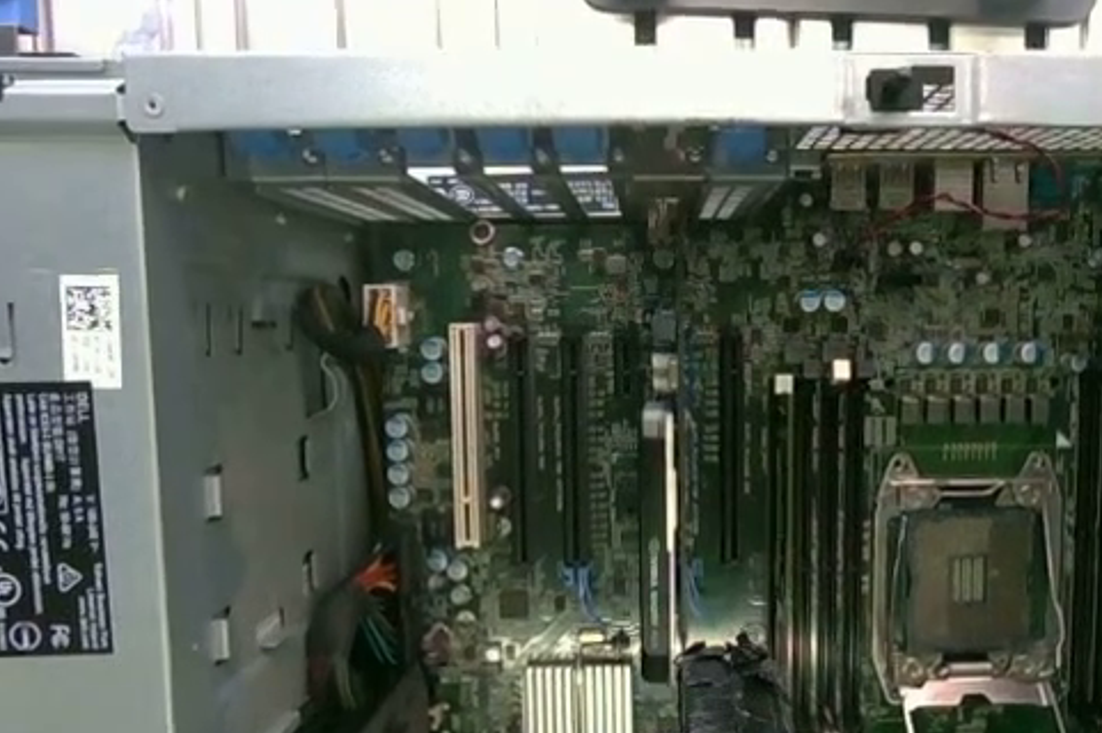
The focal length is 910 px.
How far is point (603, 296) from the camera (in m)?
0.351
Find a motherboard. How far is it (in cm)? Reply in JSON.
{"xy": [851, 427], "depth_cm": 35.6}
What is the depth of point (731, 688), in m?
0.149
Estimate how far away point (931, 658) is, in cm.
36.4
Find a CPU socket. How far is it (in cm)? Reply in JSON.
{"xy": [967, 548], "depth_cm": 36.2}
